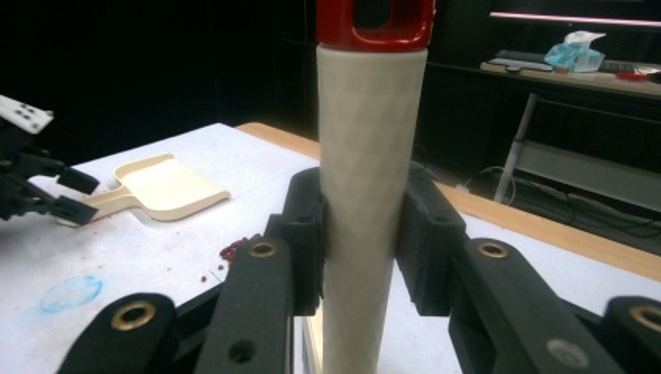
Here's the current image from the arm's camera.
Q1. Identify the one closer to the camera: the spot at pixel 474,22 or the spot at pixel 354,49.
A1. Between the spot at pixel 474,22 and the spot at pixel 354,49, the one closer to the camera is the spot at pixel 354,49.

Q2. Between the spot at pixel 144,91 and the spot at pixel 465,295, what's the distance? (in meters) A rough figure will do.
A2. Measured point to point, the spot at pixel 144,91 and the spot at pixel 465,295 are 1.40 m apart.

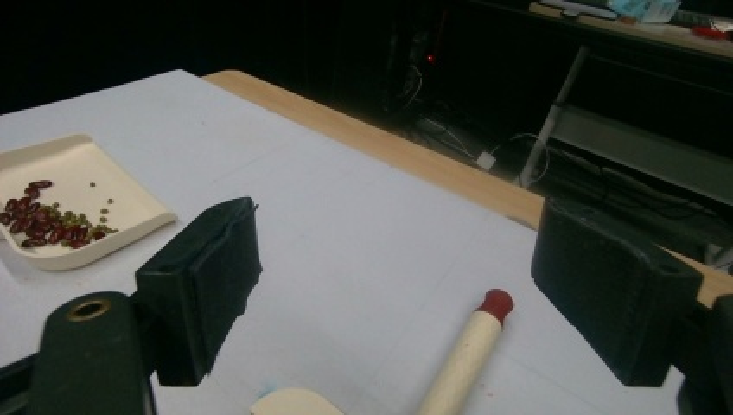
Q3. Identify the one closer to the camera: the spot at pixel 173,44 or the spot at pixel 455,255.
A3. Between the spot at pixel 173,44 and the spot at pixel 455,255, the one closer to the camera is the spot at pixel 455,255.

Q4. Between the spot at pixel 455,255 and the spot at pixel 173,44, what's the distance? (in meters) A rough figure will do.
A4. Measured point to point, the spot at pixel 455,255 and the spot at pixel 173,44 are 1.31 m apart.

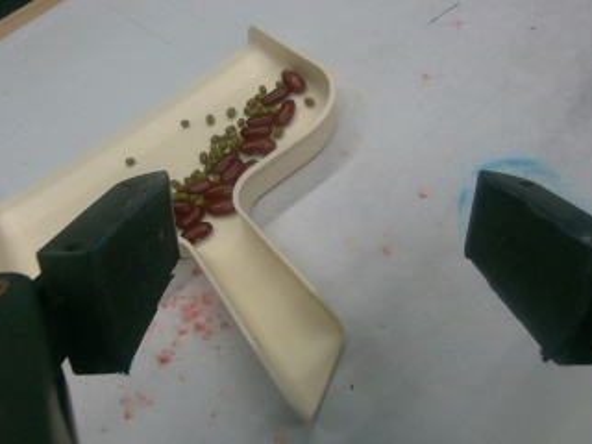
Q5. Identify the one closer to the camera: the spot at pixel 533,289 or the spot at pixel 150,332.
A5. Between the spot at pixel 533,289 and the spot at pixel 150,332, the one closer to the camera is the spot at pixel 533,289.

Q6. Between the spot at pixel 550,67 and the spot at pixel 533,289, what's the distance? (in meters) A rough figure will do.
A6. Measured point to point, the spot at pixel 550,67 and the spot at pixel 533,289 are 0.15 m apart.

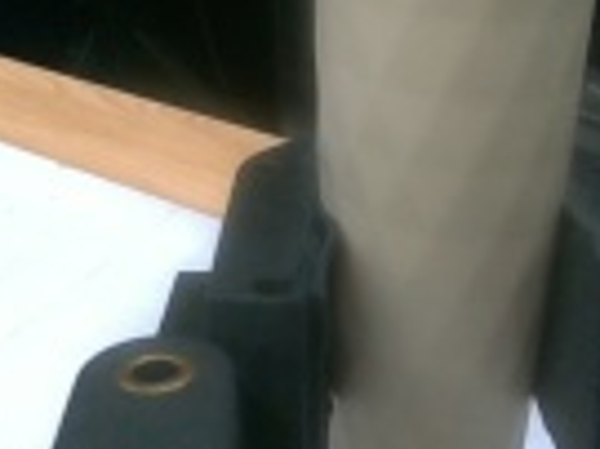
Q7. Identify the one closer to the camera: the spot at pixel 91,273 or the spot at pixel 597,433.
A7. Between the spot at pixel 91,273 and the spot at pixel 597,433, the one closer to the camera is the spot at pixel 597,433.

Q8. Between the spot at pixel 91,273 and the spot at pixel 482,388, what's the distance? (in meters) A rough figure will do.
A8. Measured point to point, the spot at pixel 91,273 and the spot at pixel 482,388 are 0.34 m apart.

